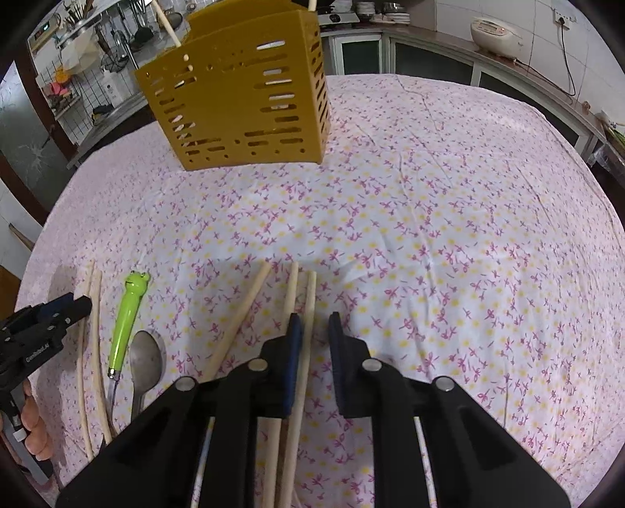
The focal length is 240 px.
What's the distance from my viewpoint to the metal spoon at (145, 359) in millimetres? about 115 millimetres
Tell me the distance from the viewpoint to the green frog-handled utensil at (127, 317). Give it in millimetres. about 135 millimetres
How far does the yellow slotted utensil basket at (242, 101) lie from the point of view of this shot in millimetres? about 152 millimetres
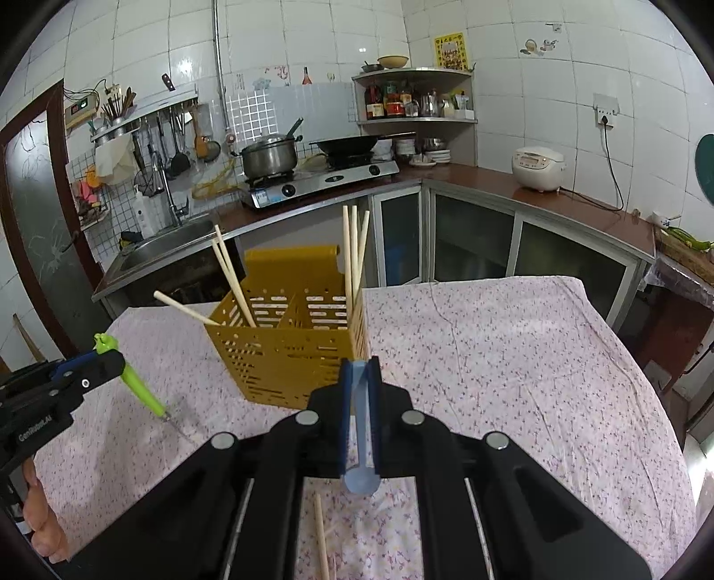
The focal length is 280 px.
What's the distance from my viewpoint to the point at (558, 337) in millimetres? about 334 millimetres
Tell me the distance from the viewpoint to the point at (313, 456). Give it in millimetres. about 63 millimetres
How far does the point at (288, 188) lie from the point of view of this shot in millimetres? about 995 millimetres
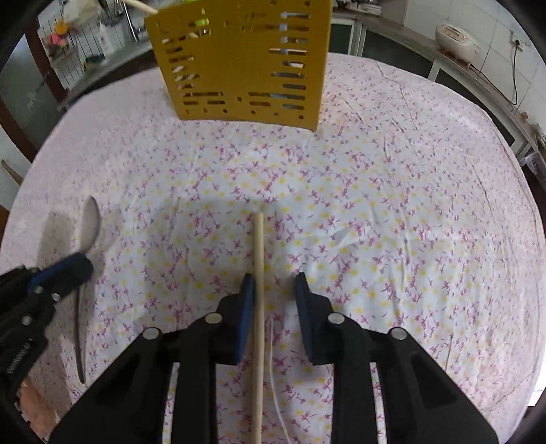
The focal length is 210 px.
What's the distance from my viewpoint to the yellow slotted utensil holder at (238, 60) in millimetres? about 129 millimetres
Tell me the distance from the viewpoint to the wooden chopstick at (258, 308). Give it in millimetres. about 117 millimetres
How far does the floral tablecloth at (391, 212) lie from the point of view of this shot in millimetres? about 140 millimetres
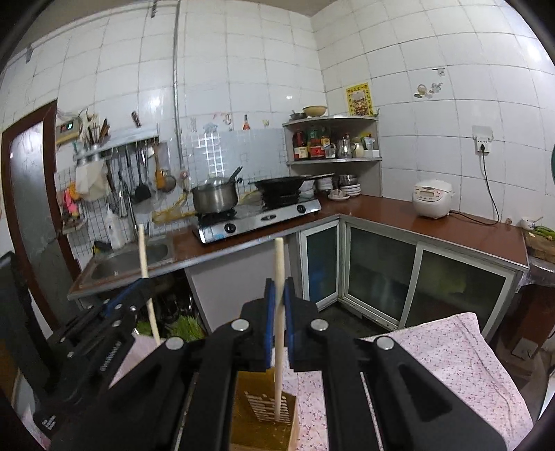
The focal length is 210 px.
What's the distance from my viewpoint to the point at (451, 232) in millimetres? about 766 millimetres
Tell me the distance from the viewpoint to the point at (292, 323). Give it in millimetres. about 80 millimetres
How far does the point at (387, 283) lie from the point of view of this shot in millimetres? about 1104 millimetres
